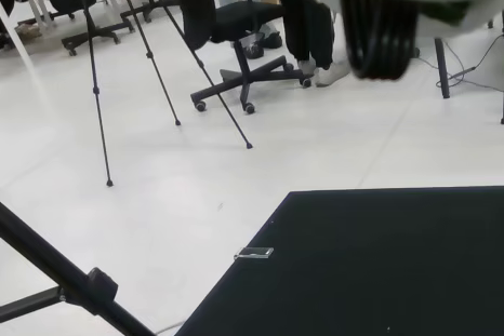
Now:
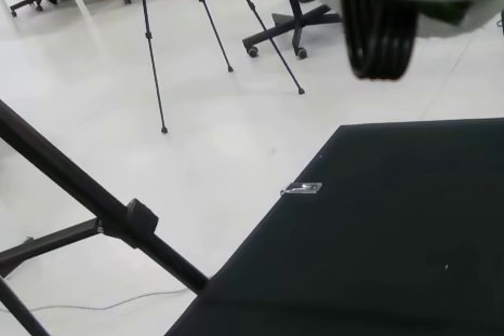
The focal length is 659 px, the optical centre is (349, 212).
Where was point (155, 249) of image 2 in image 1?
[113, 314]
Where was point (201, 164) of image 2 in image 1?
[148, 218]
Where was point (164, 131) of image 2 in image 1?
[110, 184]
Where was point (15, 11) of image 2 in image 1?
out of view
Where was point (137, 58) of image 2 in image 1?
[83, 111]
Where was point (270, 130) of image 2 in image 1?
[218, 184]
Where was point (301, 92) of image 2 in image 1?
[249, 147]
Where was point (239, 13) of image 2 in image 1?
[187, 70]
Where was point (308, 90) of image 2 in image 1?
[257, 145]
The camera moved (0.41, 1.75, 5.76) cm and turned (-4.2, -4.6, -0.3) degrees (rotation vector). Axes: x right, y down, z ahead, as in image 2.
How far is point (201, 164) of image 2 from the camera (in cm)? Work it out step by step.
Same point in image 1: (148, 218)
Lens distortion: small
With the camera's turn undone = (148, 218) rotated by (4.2, 4.6, 0.3) degrees = (204, 169)
Parallax in y = 169 − 164 = 5 px, too small to triangulate
Depth ≈ 264.6 cm
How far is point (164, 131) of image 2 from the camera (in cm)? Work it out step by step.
Same point in image 1: (110, 184)
Lens distortion: small
With the camera's turn undone = (110, 184) rotated by (4.2, 4.6, 0.3) degrees = (167, 136)
Parallax in y = 136 − 131 = 5 px, too small to triangulate
Depth ≈ 301.6 cm
